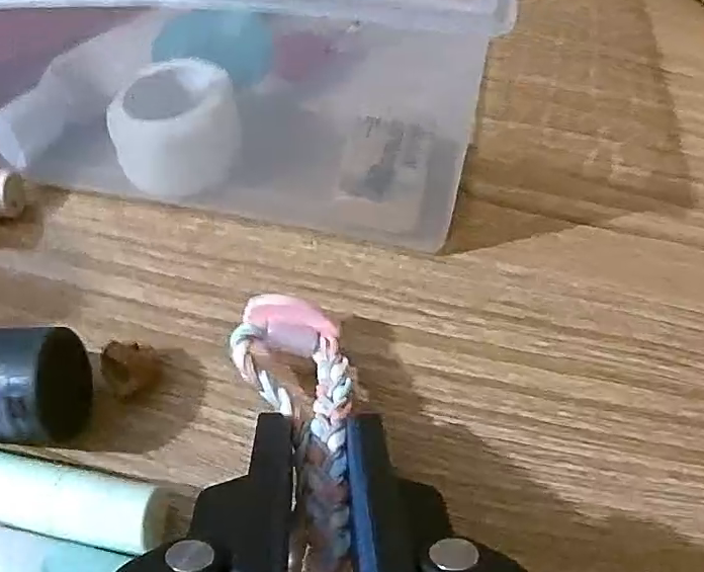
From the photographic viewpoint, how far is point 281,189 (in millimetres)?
161

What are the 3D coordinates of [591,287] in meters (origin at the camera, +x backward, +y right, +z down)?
(-0.161, 0.065, 0.000)

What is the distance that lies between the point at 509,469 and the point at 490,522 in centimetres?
1.3

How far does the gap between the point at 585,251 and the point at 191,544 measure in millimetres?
134

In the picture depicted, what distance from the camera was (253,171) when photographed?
0.158m

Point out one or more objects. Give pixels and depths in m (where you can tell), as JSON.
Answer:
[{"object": "white tape roll", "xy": [176, 127], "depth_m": 0.149}, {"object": "clear plastic bin", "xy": [421, 206]}]

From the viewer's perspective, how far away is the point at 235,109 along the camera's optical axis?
14.0 cm

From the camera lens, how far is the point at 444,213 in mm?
153

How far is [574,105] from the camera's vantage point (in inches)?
8.18

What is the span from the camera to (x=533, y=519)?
4.89 inches

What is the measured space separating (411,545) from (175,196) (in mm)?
128

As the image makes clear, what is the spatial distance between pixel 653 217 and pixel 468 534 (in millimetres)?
113

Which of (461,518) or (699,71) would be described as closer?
(461,518)

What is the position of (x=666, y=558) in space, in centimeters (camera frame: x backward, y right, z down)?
(-11.7, 7.1, 6.0)

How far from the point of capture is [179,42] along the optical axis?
0.125 meters

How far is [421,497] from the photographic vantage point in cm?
9.0

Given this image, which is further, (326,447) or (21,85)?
(21,85)

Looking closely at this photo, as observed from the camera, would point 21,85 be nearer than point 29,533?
No
